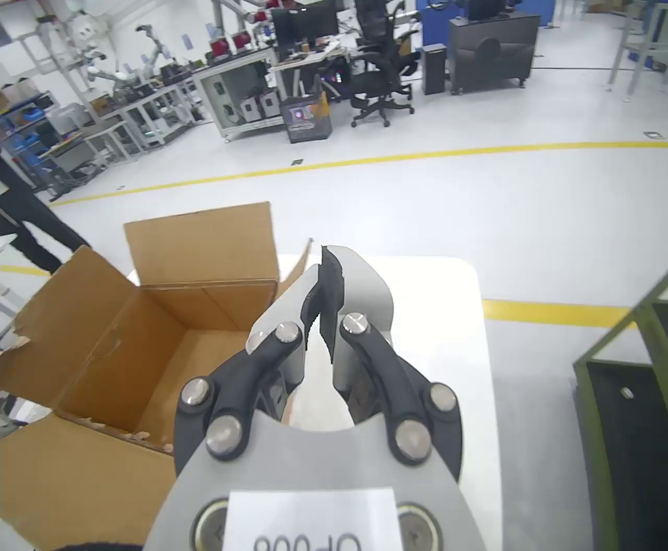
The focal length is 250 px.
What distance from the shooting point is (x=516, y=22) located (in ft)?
7.423

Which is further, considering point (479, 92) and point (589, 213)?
point (479, 92)

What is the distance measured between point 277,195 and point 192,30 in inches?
208.71

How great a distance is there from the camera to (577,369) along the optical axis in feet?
2.394

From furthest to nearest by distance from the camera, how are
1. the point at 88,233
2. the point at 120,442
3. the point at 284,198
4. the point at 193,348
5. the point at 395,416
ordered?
the point at 88,233 > the point at 284,198 > the point at 193,348 > the point at 120,442 > the point at 395,416

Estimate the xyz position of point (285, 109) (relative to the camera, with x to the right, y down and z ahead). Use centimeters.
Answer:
(-41.5, -172.1, 271.0)

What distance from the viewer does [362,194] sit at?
189.6cm

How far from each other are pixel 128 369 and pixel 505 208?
73.10 inches

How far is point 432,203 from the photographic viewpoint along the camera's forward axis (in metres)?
1.650

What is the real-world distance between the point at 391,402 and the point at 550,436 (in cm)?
111.8

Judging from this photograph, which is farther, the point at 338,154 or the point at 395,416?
the point at 338,154

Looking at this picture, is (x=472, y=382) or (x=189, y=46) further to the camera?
(x=189, y=46)

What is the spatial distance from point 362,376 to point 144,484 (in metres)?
0.311

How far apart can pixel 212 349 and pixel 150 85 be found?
549.9 centimetres

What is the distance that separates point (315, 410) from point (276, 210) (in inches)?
71.24

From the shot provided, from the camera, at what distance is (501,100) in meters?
2.492

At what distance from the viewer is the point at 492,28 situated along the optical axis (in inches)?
92.80

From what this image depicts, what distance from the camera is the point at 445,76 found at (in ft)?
9.920

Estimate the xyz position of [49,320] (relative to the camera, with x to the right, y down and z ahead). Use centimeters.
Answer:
(-39.3, 7.7, 33.9)

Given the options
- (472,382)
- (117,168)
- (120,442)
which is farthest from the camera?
(117,168)

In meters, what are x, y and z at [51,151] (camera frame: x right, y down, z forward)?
(-4.362, -1.857, 3.719)

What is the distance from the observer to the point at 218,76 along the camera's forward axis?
119.29 inches

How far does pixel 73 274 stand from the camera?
0.375 metres
